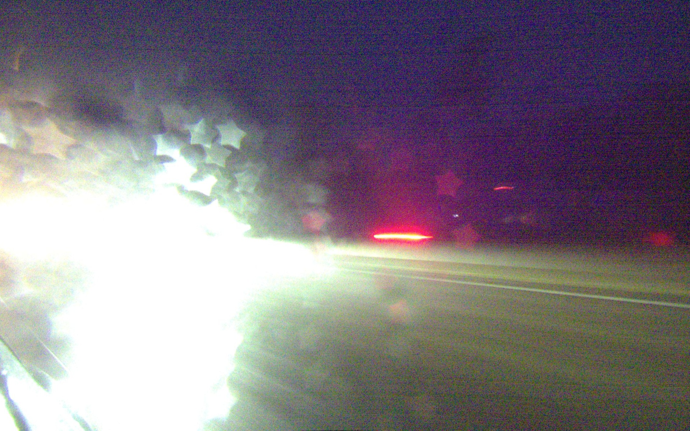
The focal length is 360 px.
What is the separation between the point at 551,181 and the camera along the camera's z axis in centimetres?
3560

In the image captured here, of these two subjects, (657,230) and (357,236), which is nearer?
(357,236)

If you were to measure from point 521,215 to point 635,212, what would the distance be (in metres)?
8.81

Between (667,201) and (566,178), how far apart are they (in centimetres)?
772

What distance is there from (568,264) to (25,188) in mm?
10014

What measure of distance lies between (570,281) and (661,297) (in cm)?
156

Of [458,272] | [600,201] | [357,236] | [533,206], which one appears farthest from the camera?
[533,206]

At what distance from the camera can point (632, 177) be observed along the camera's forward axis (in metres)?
30.3

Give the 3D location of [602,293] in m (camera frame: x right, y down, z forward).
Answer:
(5.07, 1.50, 6.92)

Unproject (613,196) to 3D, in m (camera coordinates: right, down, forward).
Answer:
(23.98, -1.49, 31.34)

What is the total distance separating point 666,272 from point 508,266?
3.01 metres

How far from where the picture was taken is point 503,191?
37.9 m

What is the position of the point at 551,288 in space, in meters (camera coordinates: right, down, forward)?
(4.74, 1.61, 8.02)

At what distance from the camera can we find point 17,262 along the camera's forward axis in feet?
47.4

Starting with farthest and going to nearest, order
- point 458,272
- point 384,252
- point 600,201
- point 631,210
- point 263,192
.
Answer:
1. point 263,192
2. point 600,201
3. point 631,210
4. point 384,252
5. point 458,272

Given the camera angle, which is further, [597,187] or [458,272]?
[597,187]

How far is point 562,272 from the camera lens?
833 cm

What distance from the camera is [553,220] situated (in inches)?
1373

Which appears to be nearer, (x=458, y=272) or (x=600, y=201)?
(x=458, y=272)

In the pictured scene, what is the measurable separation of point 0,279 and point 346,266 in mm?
9698

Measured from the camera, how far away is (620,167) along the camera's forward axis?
30542 mm

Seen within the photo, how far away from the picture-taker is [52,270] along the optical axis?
11.4 metres

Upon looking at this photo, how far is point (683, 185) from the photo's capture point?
27700mm
